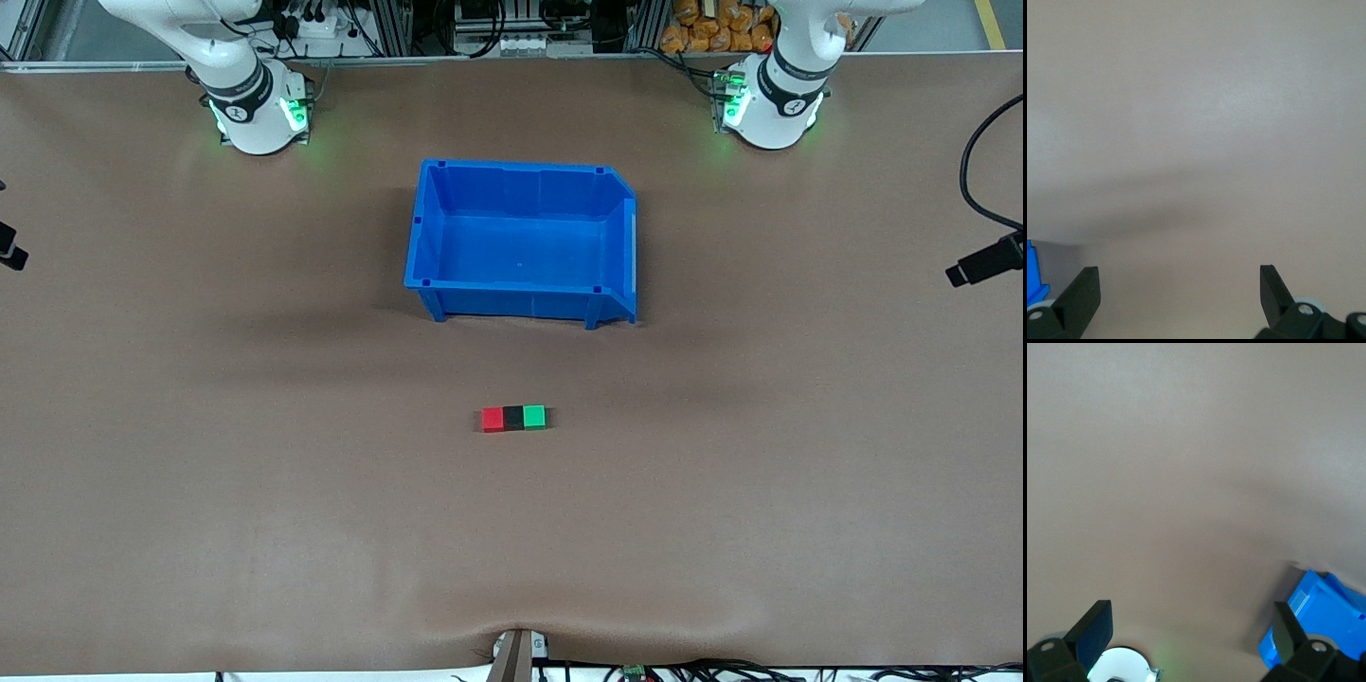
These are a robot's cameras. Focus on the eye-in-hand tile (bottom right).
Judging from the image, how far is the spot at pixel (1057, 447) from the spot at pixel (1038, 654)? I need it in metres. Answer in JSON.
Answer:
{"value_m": 0.573}
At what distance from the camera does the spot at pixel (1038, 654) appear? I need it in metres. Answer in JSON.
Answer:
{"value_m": 0.102}
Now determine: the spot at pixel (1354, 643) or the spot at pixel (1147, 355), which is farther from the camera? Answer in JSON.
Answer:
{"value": "spot at pixel (1354, 643)"}
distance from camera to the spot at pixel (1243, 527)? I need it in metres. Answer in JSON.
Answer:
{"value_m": 0.616}
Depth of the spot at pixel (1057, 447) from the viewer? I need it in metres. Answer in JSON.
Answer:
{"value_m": 0.589}
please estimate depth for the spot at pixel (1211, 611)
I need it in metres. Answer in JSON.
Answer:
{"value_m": 0.679}
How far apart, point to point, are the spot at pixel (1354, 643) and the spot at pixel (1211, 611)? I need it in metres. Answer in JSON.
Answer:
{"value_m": 0.387}
